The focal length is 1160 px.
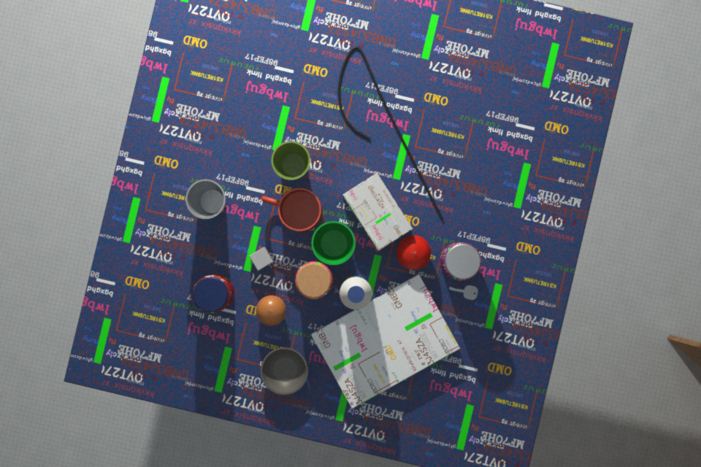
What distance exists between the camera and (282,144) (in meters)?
2.095

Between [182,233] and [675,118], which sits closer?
[182,233]

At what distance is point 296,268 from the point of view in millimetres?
2201

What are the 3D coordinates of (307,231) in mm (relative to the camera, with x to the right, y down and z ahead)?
(-83, -3, 2202)

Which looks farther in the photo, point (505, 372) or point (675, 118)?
point (675, 118)

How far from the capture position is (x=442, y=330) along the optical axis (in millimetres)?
2171

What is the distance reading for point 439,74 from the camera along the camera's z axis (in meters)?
2.207

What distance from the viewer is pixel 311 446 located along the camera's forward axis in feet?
10.312

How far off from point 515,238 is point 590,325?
103.3 cm

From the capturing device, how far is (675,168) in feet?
10.349

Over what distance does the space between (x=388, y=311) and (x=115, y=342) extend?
52.1cm

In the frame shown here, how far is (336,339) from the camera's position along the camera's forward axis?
217.1cm

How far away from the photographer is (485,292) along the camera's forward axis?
2.201m

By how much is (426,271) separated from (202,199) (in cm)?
44.6

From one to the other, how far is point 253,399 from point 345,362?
0.632 feet

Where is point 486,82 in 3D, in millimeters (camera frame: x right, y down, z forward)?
(259, -288, 2207)

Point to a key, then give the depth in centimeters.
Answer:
(467, 292), 219.7 centimeters

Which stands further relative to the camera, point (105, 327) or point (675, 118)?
point (675, 118)
